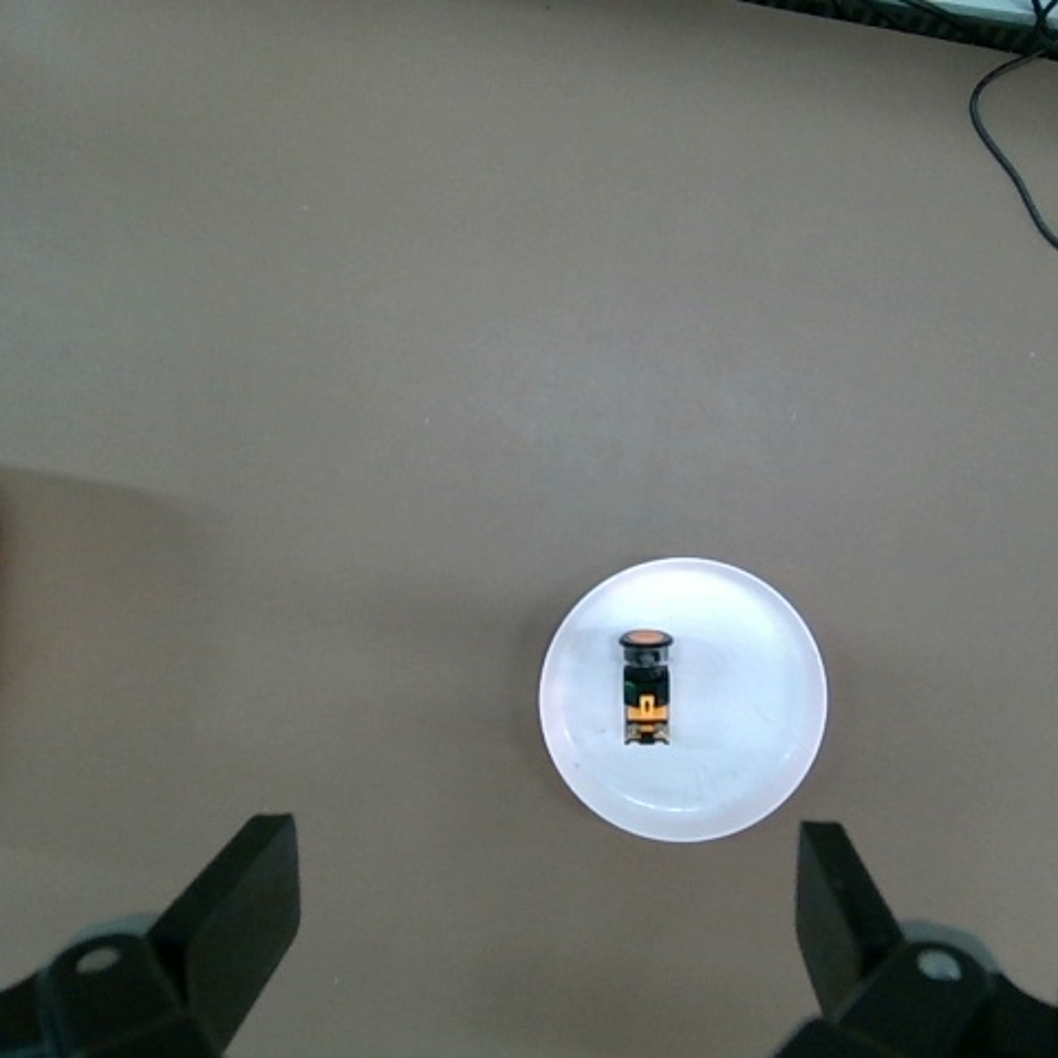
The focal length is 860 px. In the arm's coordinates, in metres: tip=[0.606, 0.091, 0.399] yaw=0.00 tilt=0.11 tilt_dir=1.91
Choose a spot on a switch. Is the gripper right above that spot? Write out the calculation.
Switch: pixel (649, 682)
Where the gripper would land: (612, 616)
Offset right in the picture: about 0.023 m
Offset up in the picture: about -0.038 m
Picture right, in the arm's axes = (cos(yaw), sin(yaw)) = (cos(0.00), sin(0.00)) = (1.000, 0.000)
Picture up, in the arm's axes = (-sin(yaw), cos(yaw)) = (0.000, 1.000)
Move = offset right * picture right + offset up * picture up = 0.023 * (1.000, 0.000) + (-0.038) * (0.000, 1.000) = (0.023, -0.038) m
Target = tip + move = (0.606, 0.091) + (0.023, -0.038) = (0.629, 0.053) m
Length of the move = sqrt(0.023^2 + (-0.038)^2) = 0.044 m
Lined up (within 0.02 m)? 0.044 >= 0.02, so no
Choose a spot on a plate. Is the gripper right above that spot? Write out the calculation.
Plate: pixel (750, 752)
Where the gripper would land: (612, 616)
Offset right in the picture: about 0.089 m
Offset up in the picture: about -0.092 m
Picture right, in the arm's axes = (cos(yaw), sin(yaw)) = (cos(0.00), sin(0.00)) = (1.000, 0.000)
Picture up, in the arm's axes = (-sin(yaw), cos(yaw)) = (0.000, 1.000)
Move = offset right * picture right + offset up * picture up = 0.089 * (1.000, 0.000) + (-0.092) * (0.000, 1.000) = (0.089, -0.092) m
Target = tip + move = (0.606, 0.091) + (0.089, -0.092) = (0.695, -0.001) m
Length of the move = sqrt(0.089^2 + (-0.092)^2) = 0.128 m
Lined up (within 0.02 m)? 0.128 >= 0.02, so no
